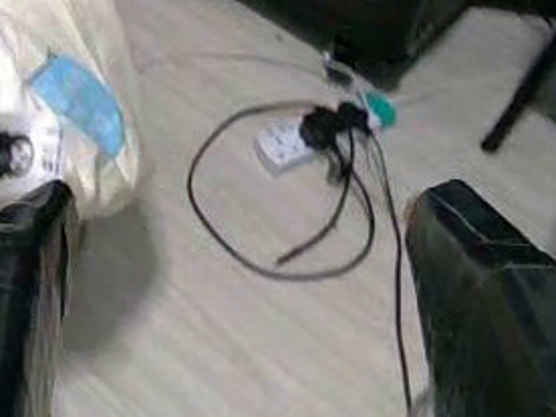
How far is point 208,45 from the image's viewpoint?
3.836 feet

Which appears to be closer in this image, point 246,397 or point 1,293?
point 1,293

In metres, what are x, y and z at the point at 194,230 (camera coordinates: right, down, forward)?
(-0.101, 0.026, 0.986)

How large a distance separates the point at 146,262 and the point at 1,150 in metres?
0.501

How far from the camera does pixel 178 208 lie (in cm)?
99.8

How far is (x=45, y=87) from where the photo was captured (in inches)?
21.05

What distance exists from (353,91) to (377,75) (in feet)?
0.156

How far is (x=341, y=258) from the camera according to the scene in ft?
3.282

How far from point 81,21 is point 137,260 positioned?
15.99 inches

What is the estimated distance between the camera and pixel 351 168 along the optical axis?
105.8 centimetres

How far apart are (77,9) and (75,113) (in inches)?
3.85

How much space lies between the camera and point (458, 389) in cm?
9.3

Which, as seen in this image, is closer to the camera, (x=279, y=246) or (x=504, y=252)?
(x=504, y=252)

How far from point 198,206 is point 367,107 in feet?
0.919

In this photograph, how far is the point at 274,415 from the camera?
877mm

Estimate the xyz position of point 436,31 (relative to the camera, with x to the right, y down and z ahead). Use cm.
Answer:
(22.6, -25.8, 121.0)

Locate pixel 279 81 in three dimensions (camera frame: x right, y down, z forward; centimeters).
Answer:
(0.0, -17.7, 114.6)

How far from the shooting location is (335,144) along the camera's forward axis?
1065mm

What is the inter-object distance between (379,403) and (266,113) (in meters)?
0.403

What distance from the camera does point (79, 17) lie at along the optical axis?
59.7 cm
